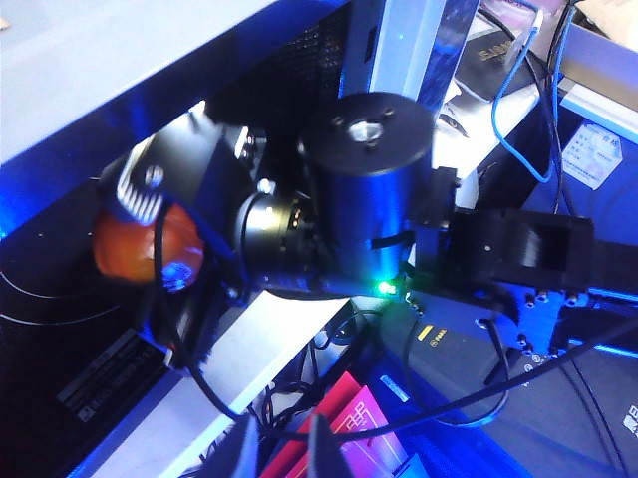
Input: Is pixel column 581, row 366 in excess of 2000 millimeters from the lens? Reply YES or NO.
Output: NO
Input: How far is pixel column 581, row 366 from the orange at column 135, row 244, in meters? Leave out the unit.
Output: 0.67
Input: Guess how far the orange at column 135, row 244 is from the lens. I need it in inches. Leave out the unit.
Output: 9
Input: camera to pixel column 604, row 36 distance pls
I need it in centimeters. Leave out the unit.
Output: 58
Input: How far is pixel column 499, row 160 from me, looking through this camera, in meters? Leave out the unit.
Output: 0.77
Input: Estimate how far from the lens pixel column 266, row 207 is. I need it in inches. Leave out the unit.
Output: 10
